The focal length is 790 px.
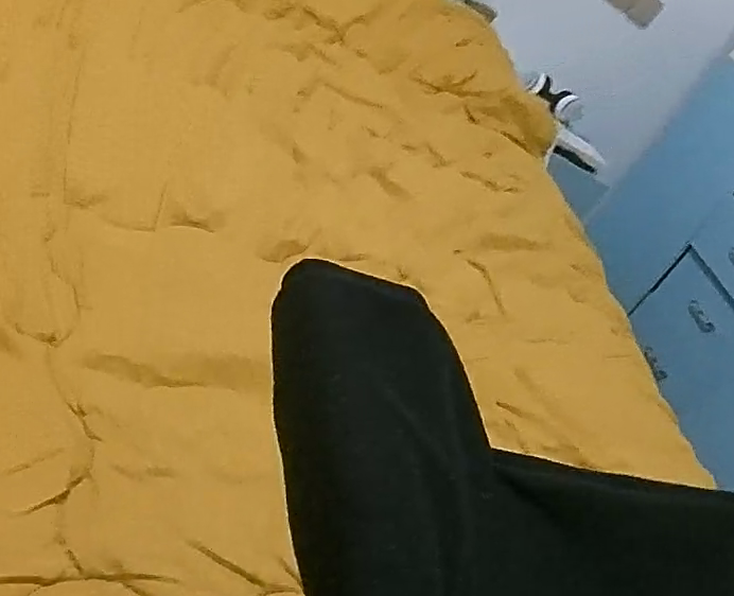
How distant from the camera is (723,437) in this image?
1693 millimetres

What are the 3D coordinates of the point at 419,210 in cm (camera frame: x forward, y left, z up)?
(86.9, -5.7, 9.8)

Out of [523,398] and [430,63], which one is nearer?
[523,398]

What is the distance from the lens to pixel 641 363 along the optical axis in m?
0.920

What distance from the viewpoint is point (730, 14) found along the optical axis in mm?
2095

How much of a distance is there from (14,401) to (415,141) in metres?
0.764

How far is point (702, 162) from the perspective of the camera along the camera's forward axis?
2.088m

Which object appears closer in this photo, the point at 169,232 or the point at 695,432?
the point at 169,232

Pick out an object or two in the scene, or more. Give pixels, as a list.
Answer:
- black pants (390,485)

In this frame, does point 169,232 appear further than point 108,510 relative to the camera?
Yes

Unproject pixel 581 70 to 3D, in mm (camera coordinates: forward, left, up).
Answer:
(2181, -611, 680)

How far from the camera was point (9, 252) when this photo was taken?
1.585ft

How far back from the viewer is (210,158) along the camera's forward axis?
724mm

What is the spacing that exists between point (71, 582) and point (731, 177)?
2027mm

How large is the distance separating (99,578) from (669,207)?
6.936ft

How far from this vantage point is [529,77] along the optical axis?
2100 mm

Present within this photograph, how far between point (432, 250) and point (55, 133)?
1.263ft

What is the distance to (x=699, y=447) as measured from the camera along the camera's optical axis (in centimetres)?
175.8
